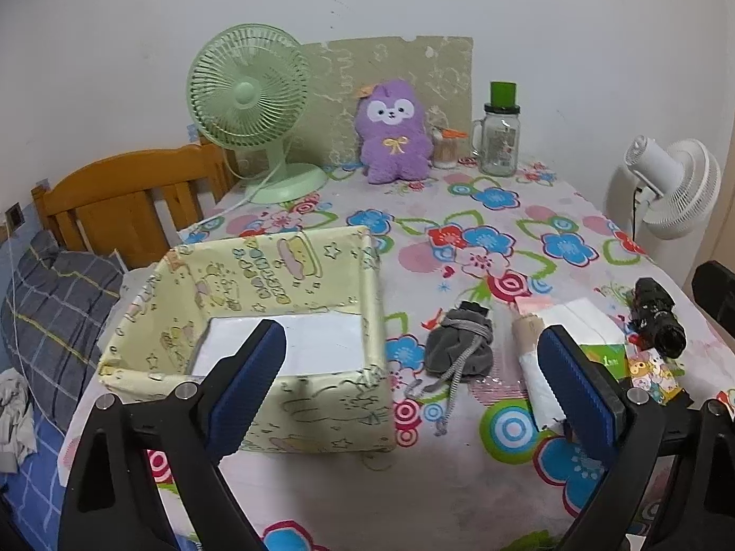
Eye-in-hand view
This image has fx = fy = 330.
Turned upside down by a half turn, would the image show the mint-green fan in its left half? no
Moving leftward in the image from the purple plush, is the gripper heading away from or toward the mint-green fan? toward
